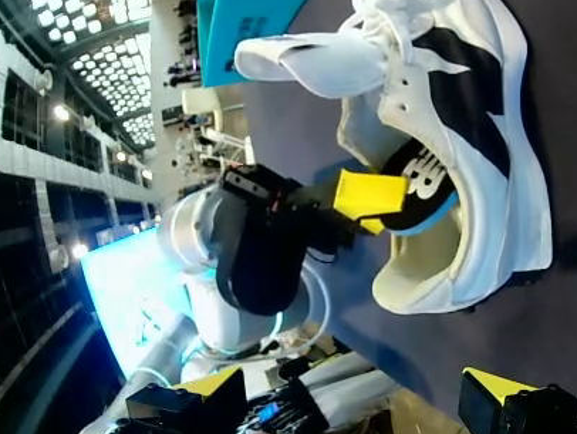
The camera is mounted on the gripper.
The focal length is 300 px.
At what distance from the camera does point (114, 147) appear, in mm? 6219 millimeters
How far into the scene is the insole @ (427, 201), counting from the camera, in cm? 14.6 centimeters
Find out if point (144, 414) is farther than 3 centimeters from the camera Yes
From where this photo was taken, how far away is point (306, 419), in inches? 51.1 inches
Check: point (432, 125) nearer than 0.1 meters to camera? No
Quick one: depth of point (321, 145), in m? 0.462 meters
